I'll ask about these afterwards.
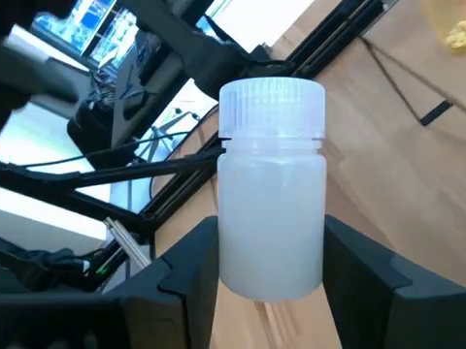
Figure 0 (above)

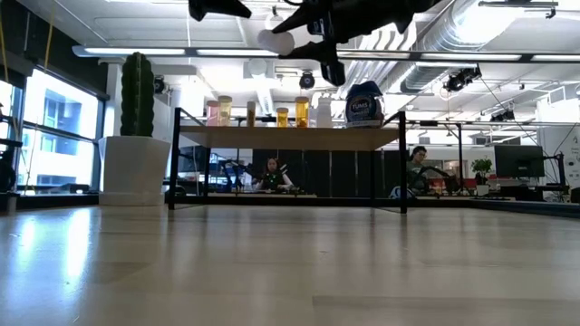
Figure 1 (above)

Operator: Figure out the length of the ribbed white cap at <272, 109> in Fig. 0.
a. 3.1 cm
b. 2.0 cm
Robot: a. 3.1 cm
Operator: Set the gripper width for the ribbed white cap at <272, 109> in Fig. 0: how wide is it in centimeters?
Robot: 1.6 cm
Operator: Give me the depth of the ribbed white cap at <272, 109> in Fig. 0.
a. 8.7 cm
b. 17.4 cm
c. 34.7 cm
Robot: a. 8.7 cm
